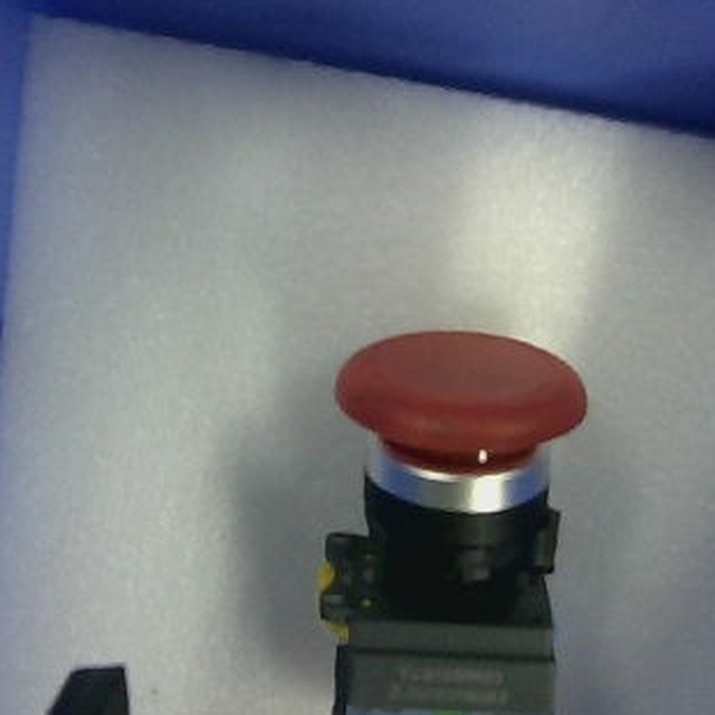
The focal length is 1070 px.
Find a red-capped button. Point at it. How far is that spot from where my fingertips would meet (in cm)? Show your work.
Where the fingertips would meet: at (450, 686), depth: about 16.0 cm
Red-capped button: at (450, 397), depth: about 16.1 cm
Forward = object depth - fingertip depth = 16.1 - 16.0 = 0.1 cm
Right of the fingertips: about 0.0 cm
Down from the fingertips: about -4.3 cm
Total distance = sqrt(forward^2 + right^2 + down^2) = sqrt(0.1^2 + 0.0^2 + (-4.3)^2) = 4.3 cm
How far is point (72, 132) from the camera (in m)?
0.177
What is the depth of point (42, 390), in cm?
18.8
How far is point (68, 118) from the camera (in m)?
0.176
